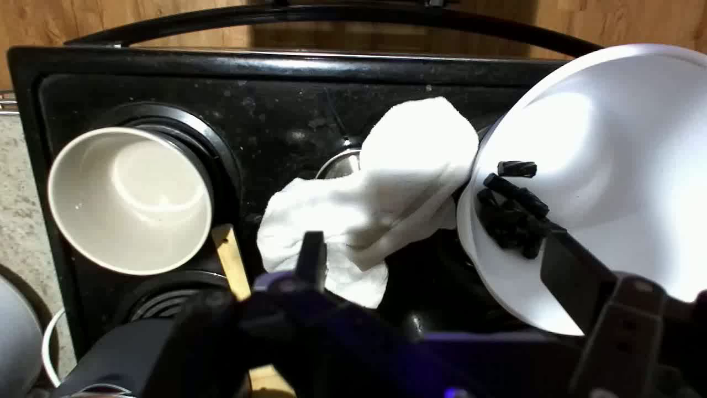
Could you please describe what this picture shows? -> A robot gripper is seen from above a black stovetop that holds a white cloth, a cream-coloured round container and a large white bowl with some black pieces inside.
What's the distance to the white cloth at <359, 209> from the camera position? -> approx. 427 millimeters
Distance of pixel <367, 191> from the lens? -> approx. 428 millimeters
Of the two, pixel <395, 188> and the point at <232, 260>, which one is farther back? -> the point at <232, 260>
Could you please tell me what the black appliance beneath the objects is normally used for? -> Cooking food
